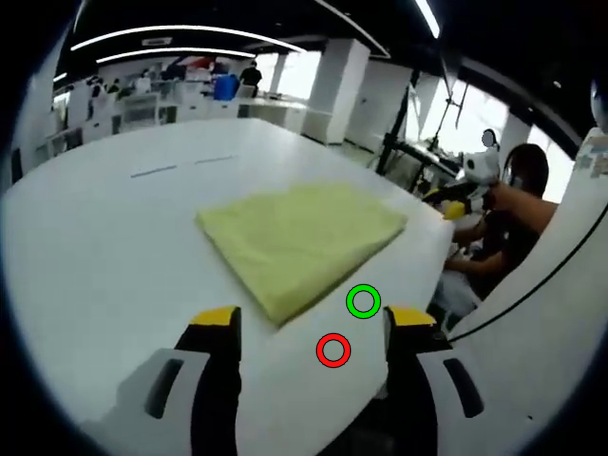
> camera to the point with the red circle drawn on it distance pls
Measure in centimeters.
18.0
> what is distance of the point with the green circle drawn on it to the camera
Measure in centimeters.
24.0
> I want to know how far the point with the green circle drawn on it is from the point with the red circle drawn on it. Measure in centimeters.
8.1
